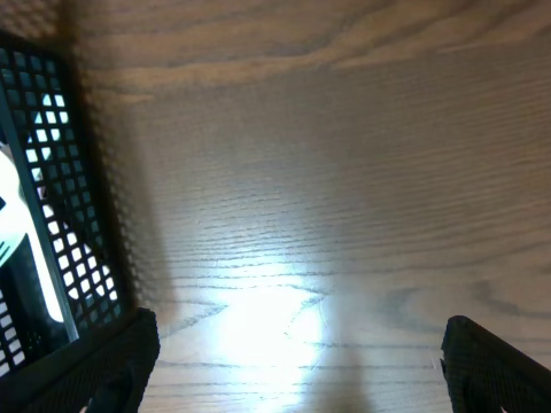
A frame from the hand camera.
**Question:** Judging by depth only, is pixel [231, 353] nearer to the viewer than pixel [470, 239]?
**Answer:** No

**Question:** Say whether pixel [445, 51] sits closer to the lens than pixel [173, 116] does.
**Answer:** Yes

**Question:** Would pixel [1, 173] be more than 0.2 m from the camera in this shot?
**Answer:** Yes

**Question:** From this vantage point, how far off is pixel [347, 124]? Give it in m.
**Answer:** Roughly 0.279 m from the viewpoint.

